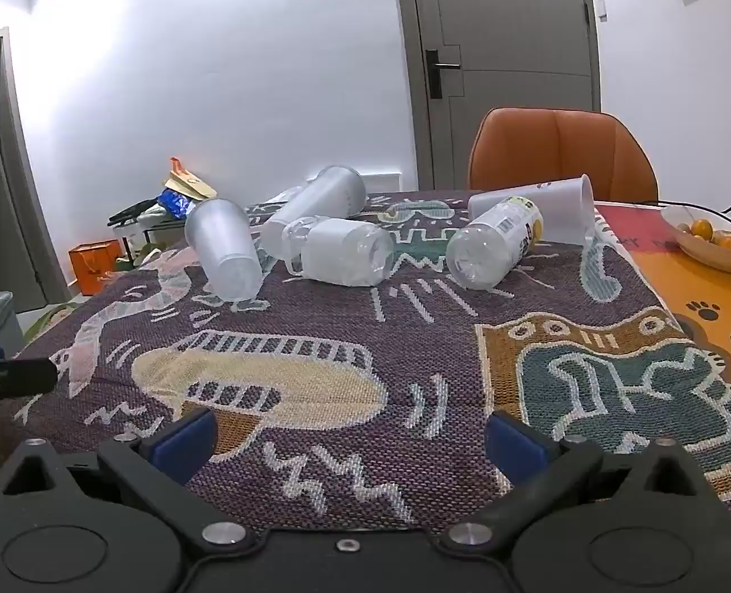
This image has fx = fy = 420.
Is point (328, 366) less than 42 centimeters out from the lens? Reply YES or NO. YES
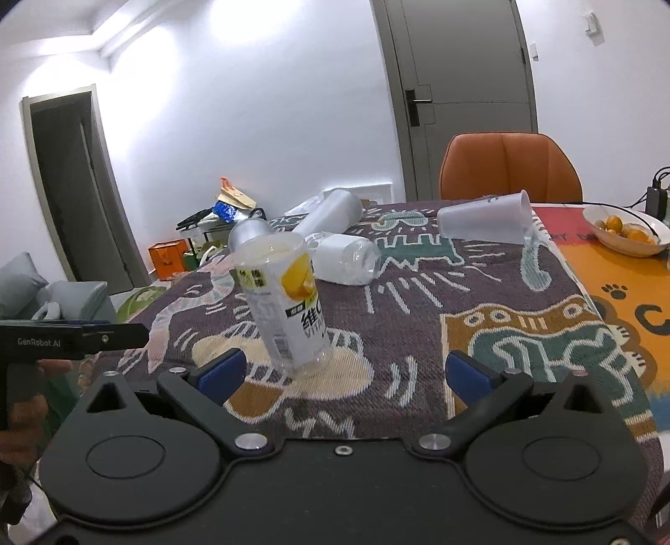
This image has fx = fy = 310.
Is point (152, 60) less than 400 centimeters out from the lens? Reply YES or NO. YES
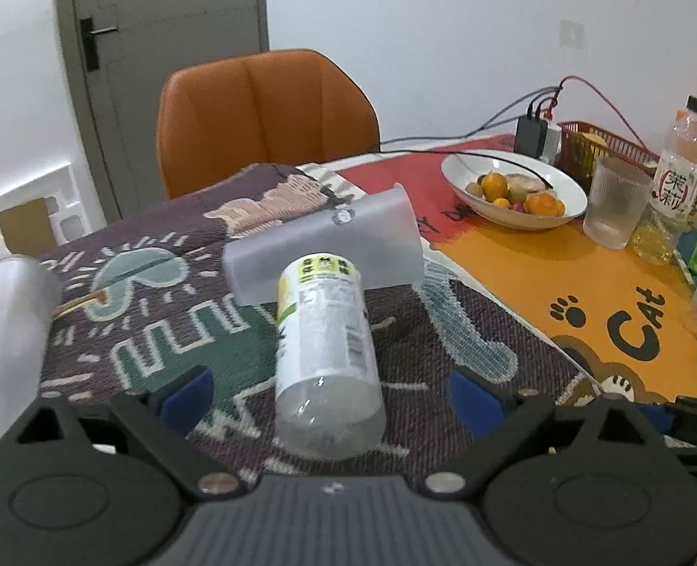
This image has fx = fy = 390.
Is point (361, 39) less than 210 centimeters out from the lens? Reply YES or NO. YES
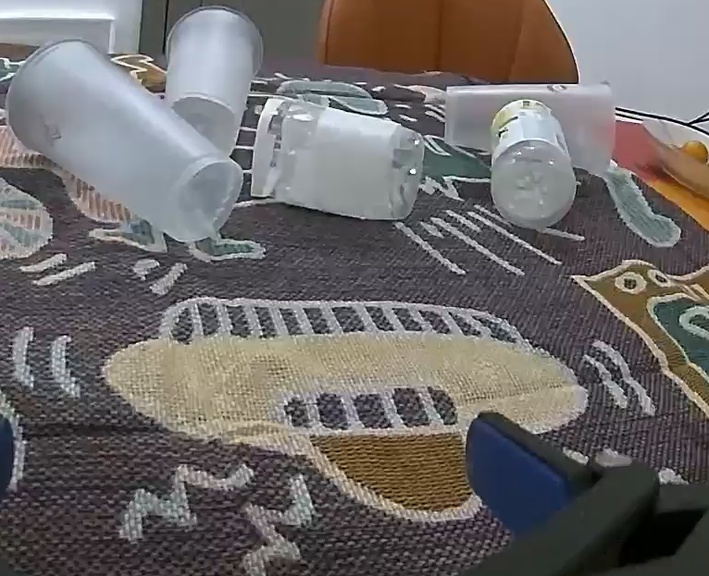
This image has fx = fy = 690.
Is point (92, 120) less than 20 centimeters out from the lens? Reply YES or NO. NO
